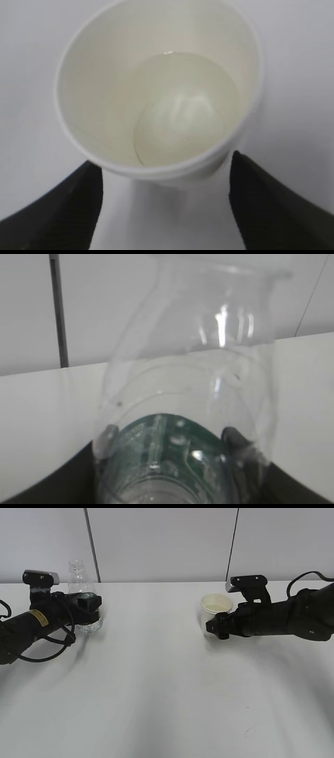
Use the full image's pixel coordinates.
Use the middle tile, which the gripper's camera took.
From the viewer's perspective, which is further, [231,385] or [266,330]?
[266,330]

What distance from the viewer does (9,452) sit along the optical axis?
0.603ft

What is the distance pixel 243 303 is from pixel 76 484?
0.366 meters

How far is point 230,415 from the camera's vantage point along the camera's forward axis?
255 mm

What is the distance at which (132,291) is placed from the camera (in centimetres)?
28.4

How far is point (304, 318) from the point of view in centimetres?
47.3

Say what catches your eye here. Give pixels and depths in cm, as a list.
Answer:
- bottle [187, 358]: 34.2 cm

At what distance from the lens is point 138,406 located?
0.244m

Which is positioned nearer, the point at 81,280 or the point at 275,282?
the point at 81,280

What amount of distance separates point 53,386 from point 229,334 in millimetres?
263

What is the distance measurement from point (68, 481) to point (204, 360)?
0.921 feet

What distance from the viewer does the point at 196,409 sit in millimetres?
253

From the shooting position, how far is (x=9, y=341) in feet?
0.828

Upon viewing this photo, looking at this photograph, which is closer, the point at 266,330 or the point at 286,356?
the point at 286,356

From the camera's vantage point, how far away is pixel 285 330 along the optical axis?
0.466 meters

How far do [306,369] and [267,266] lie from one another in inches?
6.02

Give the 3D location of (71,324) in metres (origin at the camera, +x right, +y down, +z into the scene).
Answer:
(-0.099, -0.047, 0.270)

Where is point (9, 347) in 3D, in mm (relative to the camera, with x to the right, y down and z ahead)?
(-155, -23, 255)
